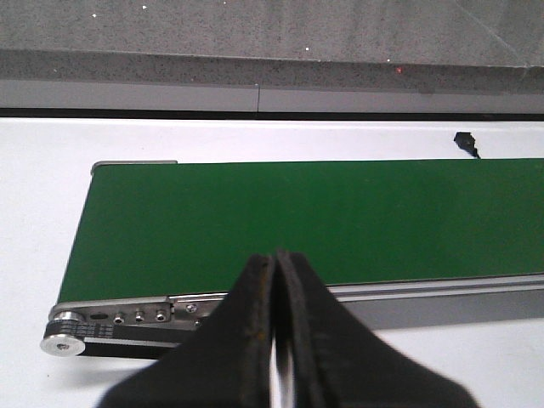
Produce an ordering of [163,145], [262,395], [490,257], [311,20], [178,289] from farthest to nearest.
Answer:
[311,20] > [163,145] > [490,257] > [178,289] > [262,395]

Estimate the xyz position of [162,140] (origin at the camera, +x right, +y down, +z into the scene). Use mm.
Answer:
(-145, -58, 549)

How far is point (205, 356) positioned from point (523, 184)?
0.452 m

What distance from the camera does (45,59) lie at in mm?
510

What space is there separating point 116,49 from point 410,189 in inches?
15.07

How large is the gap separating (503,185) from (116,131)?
0.465m

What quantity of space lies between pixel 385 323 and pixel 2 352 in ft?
1.045

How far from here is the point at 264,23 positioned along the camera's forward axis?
61.8cm

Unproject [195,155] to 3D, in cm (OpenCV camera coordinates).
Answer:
(-9.9, -3.7, 53.2)

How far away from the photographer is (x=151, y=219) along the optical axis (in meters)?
0.357

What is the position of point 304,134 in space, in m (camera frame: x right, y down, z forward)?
(0.045, -0.071, 0.587)

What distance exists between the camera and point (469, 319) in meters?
0.388

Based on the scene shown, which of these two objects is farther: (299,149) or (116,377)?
(299,149)

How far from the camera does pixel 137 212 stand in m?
0.361

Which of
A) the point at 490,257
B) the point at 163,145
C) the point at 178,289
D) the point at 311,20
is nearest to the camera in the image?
the point at 178,289

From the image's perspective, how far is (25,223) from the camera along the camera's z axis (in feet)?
1.398

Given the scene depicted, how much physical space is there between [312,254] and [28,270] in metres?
0.262

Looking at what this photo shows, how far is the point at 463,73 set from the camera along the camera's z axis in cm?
58.1

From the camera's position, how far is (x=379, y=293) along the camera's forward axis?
0.333m

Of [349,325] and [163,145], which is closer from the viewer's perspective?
[349,325]

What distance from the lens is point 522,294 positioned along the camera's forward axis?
0.381 m

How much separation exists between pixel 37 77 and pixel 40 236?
0.226m

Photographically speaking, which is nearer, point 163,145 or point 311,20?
point 163,145
